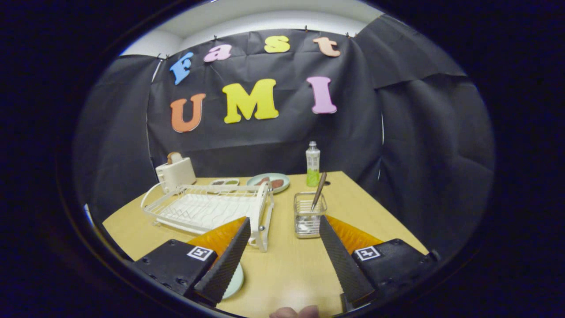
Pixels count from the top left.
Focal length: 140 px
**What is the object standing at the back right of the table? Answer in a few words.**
A bottle with green liquid

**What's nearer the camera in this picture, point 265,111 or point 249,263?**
point 249,263

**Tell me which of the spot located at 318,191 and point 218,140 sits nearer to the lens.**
spot located at 318,191

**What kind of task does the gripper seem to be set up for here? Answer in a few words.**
Handling dishes and kitchen items

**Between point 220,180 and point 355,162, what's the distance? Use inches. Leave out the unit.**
34.0

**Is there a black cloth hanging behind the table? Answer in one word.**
Yes

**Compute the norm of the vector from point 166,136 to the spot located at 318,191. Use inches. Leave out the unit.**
44.9

